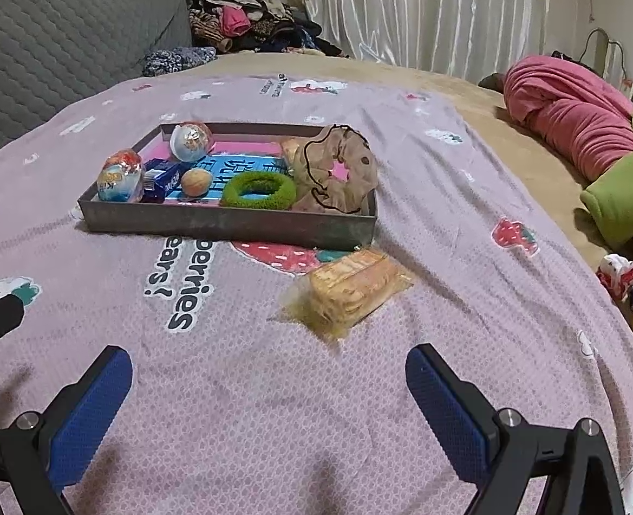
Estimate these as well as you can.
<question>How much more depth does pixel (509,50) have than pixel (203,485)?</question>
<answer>2.003 m more distance.</answer>
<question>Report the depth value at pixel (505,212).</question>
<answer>0.369 m or so.</answer>
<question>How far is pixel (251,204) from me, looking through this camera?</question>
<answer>Roughly 0.305 m.</answer>
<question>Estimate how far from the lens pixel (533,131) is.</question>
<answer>The depth is 0.742 m.</answer>
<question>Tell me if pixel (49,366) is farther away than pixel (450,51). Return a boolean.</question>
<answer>False</answer>
